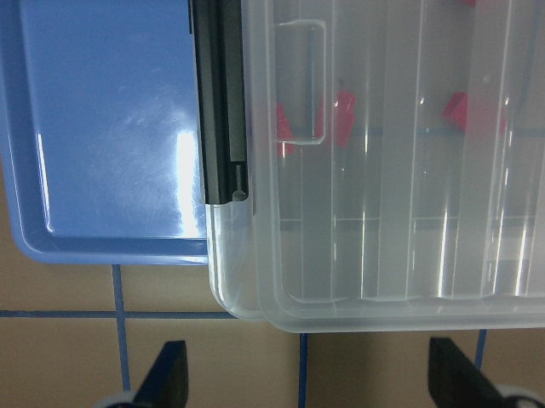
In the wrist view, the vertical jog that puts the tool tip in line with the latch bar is 12 centimeters up.
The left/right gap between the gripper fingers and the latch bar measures 5 centimeters left.
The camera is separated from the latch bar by 28 centimeters.
